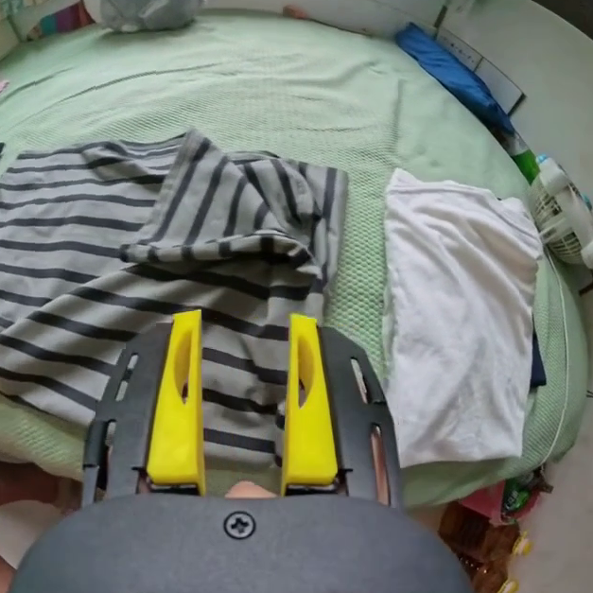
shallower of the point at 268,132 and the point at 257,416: The point at 257,416
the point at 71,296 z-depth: 8.7 in
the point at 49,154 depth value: 11.9 in
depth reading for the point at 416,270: 11.8 in
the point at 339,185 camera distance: 13.0 in
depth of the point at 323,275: 10.2 in
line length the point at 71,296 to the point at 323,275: 10.7 in
